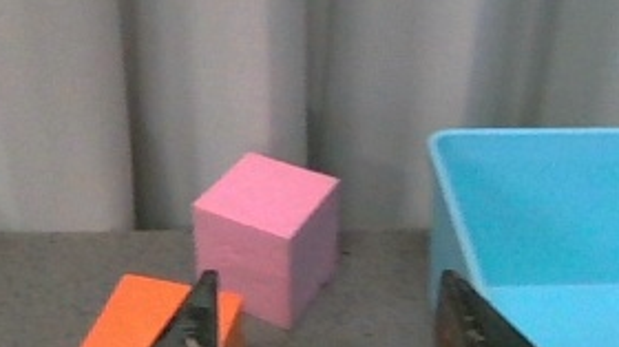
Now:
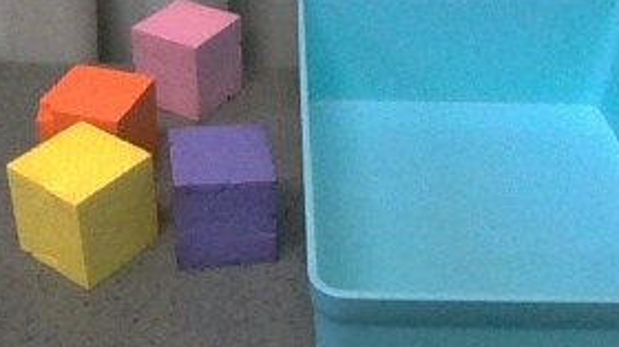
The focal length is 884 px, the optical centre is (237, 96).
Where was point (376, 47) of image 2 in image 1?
[525, 216]
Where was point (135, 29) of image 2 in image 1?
[198, 205]
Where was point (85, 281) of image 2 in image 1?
out of view
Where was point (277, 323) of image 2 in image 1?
out of view
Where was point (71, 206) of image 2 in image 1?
out of view
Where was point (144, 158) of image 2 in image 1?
out of view
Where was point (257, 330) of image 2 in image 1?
out of view
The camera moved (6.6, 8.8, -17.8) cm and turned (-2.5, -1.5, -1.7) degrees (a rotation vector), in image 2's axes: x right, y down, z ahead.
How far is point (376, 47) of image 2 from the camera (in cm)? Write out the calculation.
Same point in image 1: (525, 216)
Lens distortion: small
Without the rotation = (525, 216) rotated by (2.5, 1.5, 1.7) degrees = (546, 187)
Shift in x = 546 - 376 = 170 px
Pixels from centre = 546 - 237 = 309 px
Depth = (focal length * move right - pixels from centre * move ahead) / shift = (884 * 6.6 - 309 * (-17.8)) / 170 = (5834.4 - (-5500.2)) / 170 = 11334.6 / 170 = 66.7 cm
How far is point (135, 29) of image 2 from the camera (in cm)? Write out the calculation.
Same point in image 1: (198, 205)
Lens distortion: small
Without the rotation = (198, 205) rotated by (2.5, 1.5, 1.7) degrees = (219, 165)
Shift in y = 165 - 29 = 136 px
Pixels from centre = 165 - 96 = 69 px
Depth = (focal length * move down - pixels from centre * move ahead) / shift = (884 * 8.8 - 69 * (-17.8)) / 136 = (7779.2 - (-1228.2)) / 136 = 9007.4 / 136 = 66.2 cm
